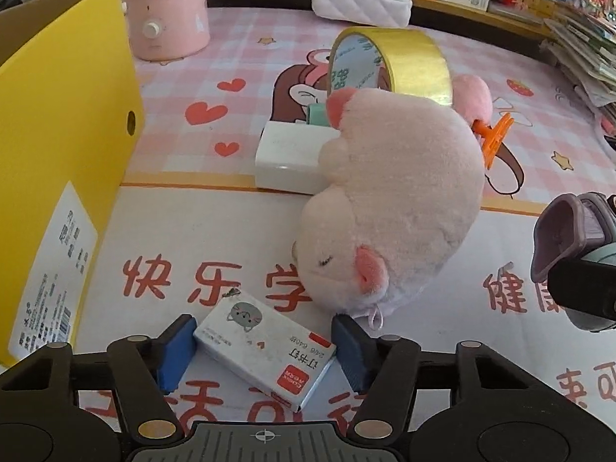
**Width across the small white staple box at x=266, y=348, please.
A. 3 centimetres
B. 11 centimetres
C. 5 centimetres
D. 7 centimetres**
A.

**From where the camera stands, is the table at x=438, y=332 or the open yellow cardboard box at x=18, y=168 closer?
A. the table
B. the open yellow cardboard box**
B.

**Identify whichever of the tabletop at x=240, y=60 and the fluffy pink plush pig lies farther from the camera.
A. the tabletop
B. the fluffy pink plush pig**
A.

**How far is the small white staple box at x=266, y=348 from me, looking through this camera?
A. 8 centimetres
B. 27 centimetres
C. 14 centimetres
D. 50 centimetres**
C.

